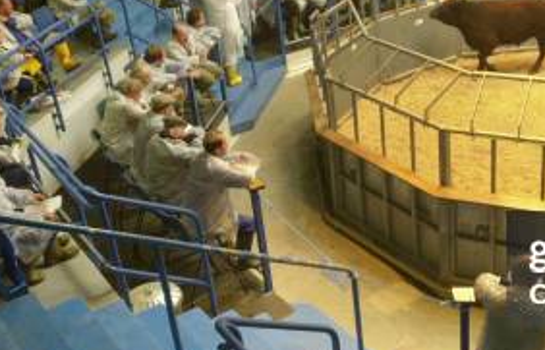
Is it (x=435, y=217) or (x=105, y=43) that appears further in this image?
(x=105, y=43)

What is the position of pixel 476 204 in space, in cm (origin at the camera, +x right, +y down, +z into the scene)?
(196, 28, 734)

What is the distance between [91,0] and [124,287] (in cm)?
563

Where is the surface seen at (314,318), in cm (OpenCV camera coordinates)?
(36, 121, 672)

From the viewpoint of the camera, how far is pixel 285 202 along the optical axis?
9387 millimetres

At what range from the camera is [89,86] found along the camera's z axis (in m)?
9.02

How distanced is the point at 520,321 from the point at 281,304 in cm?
319

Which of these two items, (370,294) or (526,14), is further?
(526,14)

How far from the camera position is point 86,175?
870 centimetres

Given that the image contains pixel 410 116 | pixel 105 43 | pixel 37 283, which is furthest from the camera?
pixel 105 43

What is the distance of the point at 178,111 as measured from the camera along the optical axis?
28.2 feet

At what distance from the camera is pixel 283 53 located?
38.9 ft

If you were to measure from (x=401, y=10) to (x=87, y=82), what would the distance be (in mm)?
5360

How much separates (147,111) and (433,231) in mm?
3054

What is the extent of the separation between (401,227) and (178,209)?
310 centimetres

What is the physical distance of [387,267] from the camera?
8453 mm

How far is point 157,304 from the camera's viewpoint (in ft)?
21.0

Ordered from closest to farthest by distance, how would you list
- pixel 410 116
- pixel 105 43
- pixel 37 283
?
pixel 37 283 → pixel 410 116 → pixel 105 43

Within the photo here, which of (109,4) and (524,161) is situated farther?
(109,4)

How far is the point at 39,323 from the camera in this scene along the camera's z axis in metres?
5.33

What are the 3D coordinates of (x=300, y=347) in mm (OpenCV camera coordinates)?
(231, 1343, 6218)

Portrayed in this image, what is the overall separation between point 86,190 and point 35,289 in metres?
0.81

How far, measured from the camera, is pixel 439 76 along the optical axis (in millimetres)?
11801
